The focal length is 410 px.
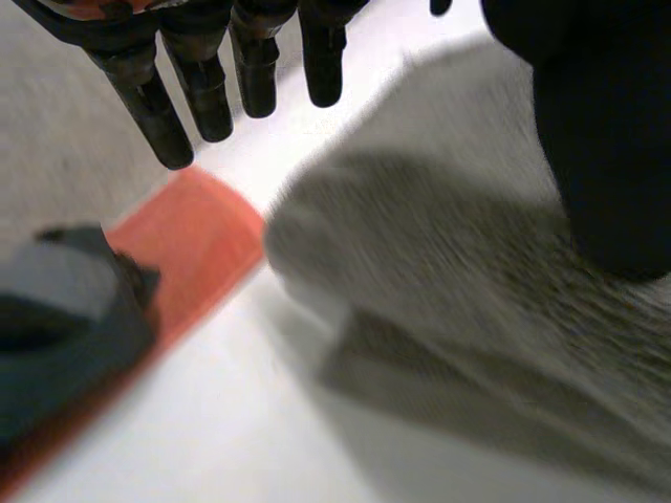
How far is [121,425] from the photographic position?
9.72 inches

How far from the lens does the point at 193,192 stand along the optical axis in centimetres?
46.5

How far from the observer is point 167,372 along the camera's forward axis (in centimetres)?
25.9

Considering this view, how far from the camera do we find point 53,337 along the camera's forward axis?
0.26m

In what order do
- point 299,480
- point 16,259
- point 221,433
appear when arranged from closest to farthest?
point 299,480, point 221,433, point 16,259

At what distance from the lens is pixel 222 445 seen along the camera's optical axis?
0.20m

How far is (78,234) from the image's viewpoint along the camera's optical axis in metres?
0.33

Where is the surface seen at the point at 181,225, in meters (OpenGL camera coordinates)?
(-0.154, 0.029, -0.409)

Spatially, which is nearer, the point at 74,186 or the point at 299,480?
the point at 299,480

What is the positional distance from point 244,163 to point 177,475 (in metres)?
0.34

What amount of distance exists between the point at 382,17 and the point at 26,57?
0.49 meters

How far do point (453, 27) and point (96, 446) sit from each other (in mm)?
469

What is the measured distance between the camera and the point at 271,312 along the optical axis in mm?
251

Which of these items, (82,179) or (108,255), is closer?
(108,255)

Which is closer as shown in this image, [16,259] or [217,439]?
[217,439]

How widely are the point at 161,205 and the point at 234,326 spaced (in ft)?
0.98

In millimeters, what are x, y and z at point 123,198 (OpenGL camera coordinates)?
(-326, 86, -626)

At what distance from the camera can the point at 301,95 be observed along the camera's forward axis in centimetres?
54.6

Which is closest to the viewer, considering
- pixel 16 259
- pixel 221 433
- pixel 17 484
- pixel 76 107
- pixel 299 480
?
pixel 299 480

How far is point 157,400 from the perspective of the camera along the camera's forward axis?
0.805 feet

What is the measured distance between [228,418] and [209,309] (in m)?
0.09

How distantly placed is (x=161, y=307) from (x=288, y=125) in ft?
0.88

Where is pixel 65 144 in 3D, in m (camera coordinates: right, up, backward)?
(-0.377, 0.155, -0.568)
